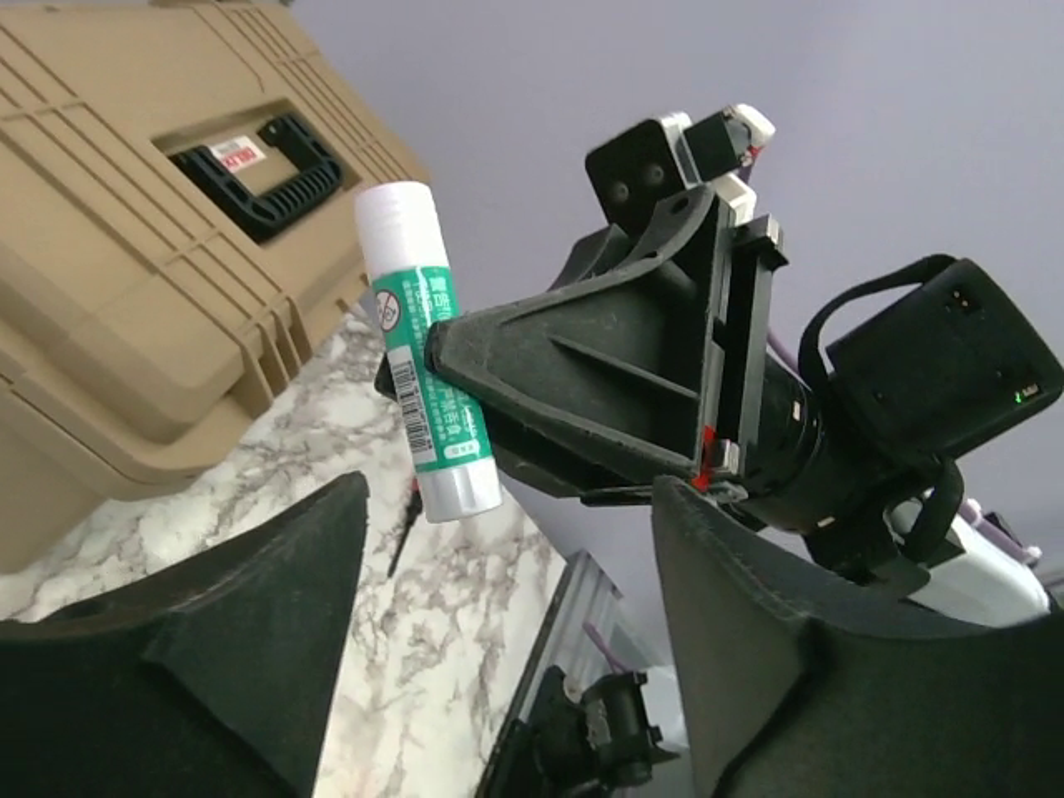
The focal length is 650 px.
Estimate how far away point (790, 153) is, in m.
0.645
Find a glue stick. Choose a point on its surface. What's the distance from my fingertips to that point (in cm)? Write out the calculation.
Where the fingertips would meet: pixel (508, 489), depth ≈ 14.9 cm
Glue stick: pixel (408, 266), depth ≈ 14.9 cm
Forward = object depth - fingertip depth = 14.9 - 14.9 = 0.0 cm
Right of the fingertips ≈ -2.3 cm
Down from the fingertips ≈ -5.1 cm
Straight-line distance = √(forward² + right² + down²) = √(0.0² + (-2.3)² + (-5.1)²) = 5.6 cm
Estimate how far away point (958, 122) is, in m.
0.594
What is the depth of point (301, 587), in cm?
10.6
